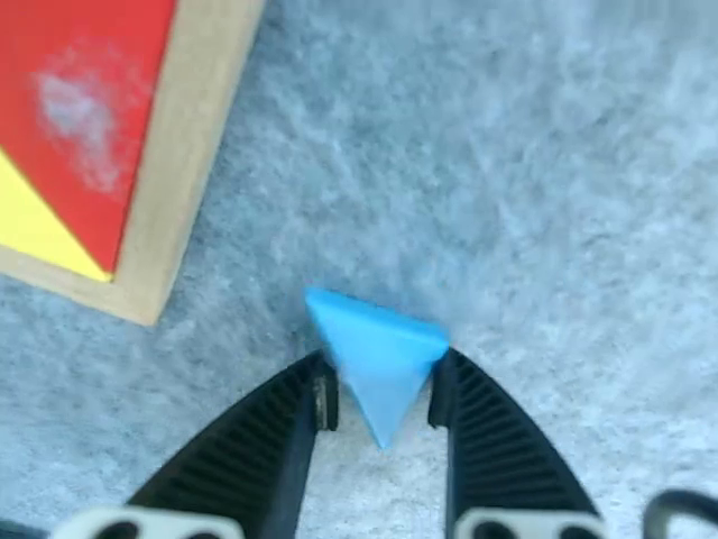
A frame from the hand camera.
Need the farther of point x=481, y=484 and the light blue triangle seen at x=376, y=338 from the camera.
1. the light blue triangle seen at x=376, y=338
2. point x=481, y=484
1. the light blue triangle seen at x=376, y=338
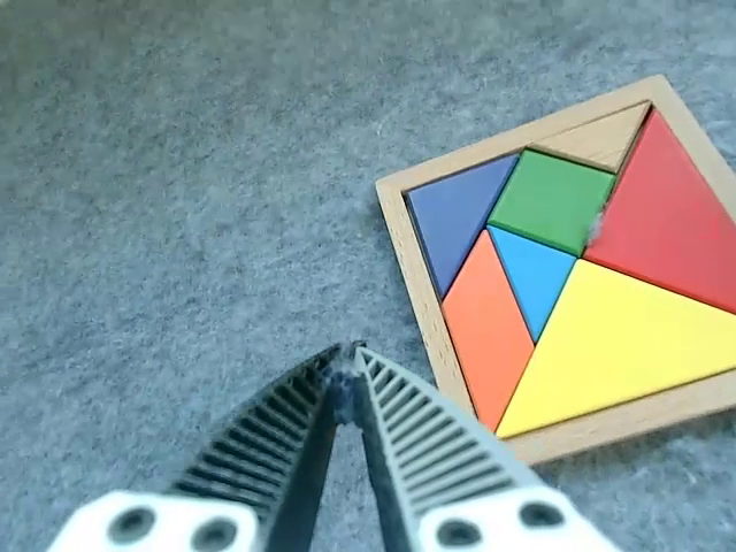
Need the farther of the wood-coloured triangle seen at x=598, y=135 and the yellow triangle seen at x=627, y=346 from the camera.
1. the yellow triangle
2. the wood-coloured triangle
2. the wood-coloured triangle
